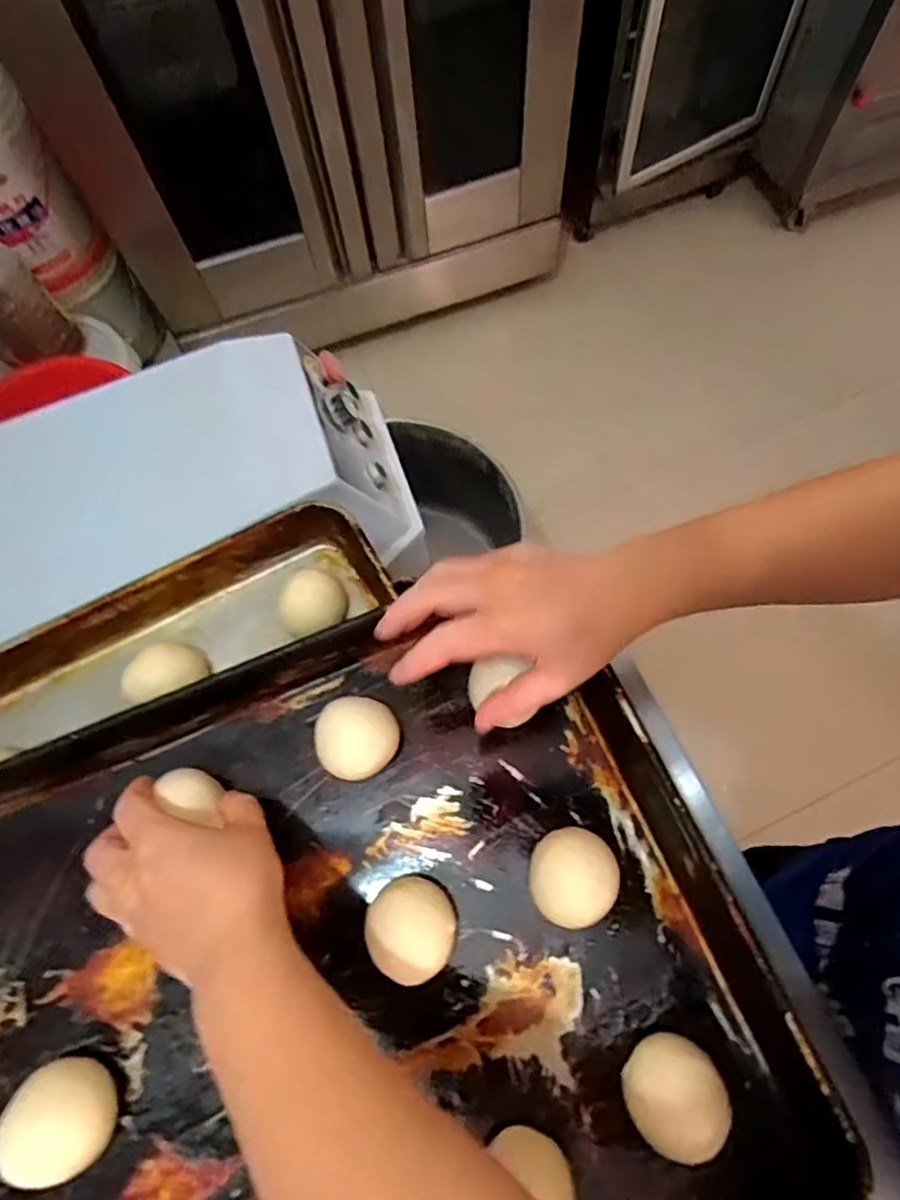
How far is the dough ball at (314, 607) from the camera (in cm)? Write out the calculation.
Endpoints: (278, 603), (349, 603)
Real span ≈ 5.7 cm
Apparent span = 349 - 278 = 71 px
Focal length ≈ 640 px
Depth = focal length * real span / apparent span = 640 * 5.7 / 71 = 51.4 cm
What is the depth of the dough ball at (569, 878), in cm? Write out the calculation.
Endpoints: (574, 827), (574, 930)
Real span ≈ 6.5 cm
Apparent span = 930 - 827 = 103 px
Depth = focal length * real span / apparent span = 640 * 6.5 / 103 = 40.4 cm
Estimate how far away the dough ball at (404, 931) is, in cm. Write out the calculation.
Endpoints: (411, 875), (410, 988)
Real span ≈ 6.8 cm
Apparent span = sqrt((411 - 410)^2 + (988 - 875)^2) = 113 px
Depth = focal length * real span / apparent span = 640 * 6.8 / 113 = 38.5 cm
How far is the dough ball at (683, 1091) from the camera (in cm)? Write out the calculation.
Endpoints: (676, 1034), (676, 1164)
Real span ≈ 7.2 cm
Apparent span = 1164 - 1034 = 130 px
Depth = focal length * real span / apparent span = 640 * 7.2 / 130 = 35.4 cm
